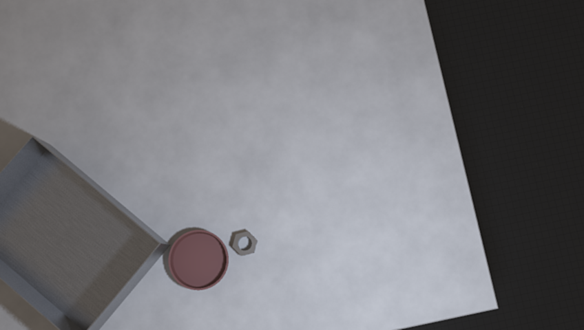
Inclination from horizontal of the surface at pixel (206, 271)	0°
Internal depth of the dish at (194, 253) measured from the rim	1.5 cm
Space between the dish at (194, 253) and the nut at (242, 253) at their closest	0.9 cm
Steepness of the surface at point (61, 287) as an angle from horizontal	0°
